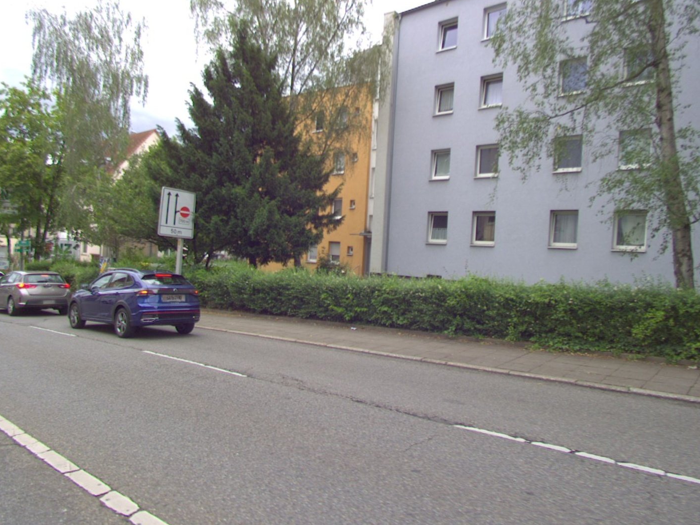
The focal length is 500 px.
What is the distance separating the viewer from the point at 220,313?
1639 centimetres

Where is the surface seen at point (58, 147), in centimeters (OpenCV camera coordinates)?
(-1941, -746, 3205)

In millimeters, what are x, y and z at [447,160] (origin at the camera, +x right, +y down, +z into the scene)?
(4266, -4380, 22071)

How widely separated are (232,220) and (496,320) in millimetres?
11891

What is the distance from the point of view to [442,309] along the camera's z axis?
36.5ft

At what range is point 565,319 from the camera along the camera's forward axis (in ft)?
31.1

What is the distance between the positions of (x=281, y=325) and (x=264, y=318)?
1.33 metres

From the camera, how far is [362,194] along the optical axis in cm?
2936

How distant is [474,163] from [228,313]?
11642 millimetres

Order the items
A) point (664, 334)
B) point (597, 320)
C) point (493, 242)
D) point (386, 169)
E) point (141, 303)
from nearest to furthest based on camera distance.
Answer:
point (664, 334) → point (597, 320) → point (141, 303) → point (493, 242) → point (386, 169)

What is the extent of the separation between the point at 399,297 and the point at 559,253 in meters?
9.64

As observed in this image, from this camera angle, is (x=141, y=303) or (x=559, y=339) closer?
(x=559, y=339)

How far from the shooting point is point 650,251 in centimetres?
1686

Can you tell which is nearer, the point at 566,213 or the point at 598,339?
the point at 598,339

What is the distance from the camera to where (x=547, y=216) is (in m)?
18.9

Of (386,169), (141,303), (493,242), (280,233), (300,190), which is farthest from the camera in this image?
(386,169)

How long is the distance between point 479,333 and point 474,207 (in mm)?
10915

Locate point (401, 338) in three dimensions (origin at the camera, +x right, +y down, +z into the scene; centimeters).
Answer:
(117, 170, 1151)

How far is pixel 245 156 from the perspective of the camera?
675 inches

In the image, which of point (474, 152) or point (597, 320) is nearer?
point (597, 320)

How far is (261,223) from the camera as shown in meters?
16.0

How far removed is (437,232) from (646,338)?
13.7m

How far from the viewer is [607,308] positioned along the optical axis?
9.04 meters
